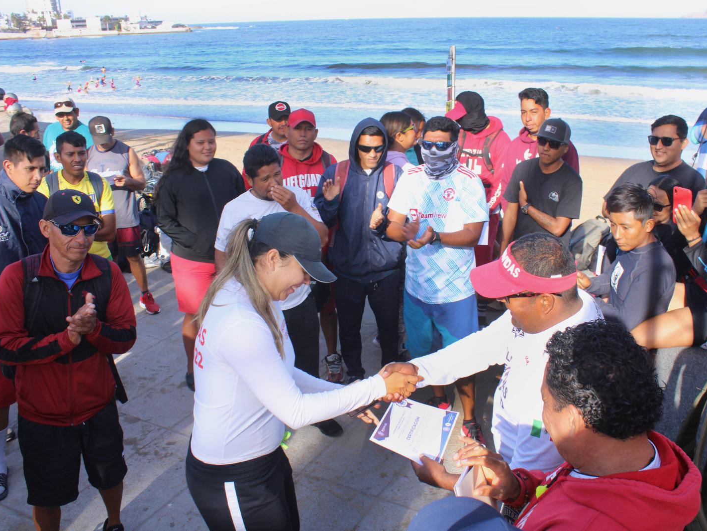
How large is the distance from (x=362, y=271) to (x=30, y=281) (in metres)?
2.38

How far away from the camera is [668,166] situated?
15.9 feet

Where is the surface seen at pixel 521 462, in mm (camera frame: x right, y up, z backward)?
(732, -856, -2298)

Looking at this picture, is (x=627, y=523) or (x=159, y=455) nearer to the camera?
(x=627, y=523)

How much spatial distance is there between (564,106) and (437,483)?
71.1ft

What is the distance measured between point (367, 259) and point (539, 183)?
71.8 inches

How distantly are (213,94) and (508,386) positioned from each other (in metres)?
30.0

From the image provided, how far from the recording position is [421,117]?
21.8 ft

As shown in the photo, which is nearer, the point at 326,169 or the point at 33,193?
the point at 33,193

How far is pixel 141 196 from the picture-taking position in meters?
8.96

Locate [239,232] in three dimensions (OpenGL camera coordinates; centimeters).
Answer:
(-51, 15, -240)

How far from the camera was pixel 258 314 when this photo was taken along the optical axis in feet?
7.39

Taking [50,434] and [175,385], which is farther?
[175,385]

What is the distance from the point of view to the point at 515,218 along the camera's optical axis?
5175 millimetres

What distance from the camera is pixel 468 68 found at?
3473cm

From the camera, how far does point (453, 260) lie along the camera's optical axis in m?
3.97

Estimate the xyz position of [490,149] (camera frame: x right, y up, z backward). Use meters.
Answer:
(1.55, 1.31, -5.98)

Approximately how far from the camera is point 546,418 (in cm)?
164

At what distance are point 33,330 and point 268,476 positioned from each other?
1.59m

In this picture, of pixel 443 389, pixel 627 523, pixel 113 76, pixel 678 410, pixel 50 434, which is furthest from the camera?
pixel 113 76

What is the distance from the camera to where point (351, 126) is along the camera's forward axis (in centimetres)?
1904

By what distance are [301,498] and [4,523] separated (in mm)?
1911

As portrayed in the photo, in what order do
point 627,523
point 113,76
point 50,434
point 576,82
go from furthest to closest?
1. point 113,76
2. point 576,82
3. point 50,434
4. point 627,523
